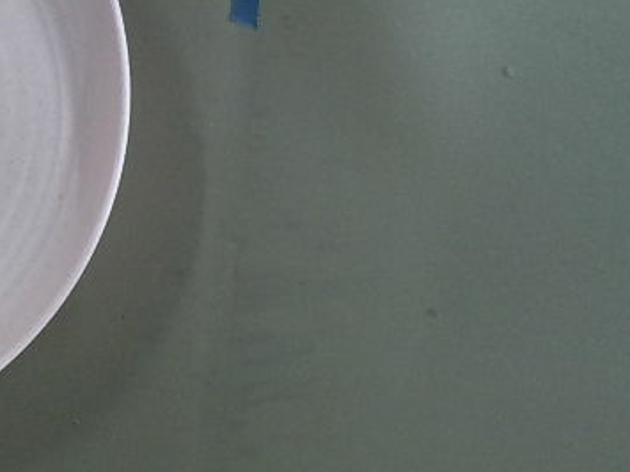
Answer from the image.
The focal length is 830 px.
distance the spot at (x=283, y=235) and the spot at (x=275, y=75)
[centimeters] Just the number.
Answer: 5.7
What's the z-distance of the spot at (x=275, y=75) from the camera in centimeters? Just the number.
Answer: 29.9
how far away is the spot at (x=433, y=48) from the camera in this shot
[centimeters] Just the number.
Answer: 31.5
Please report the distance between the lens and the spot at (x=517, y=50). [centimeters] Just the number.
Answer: 32.3
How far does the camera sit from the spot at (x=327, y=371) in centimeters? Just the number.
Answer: 29.1
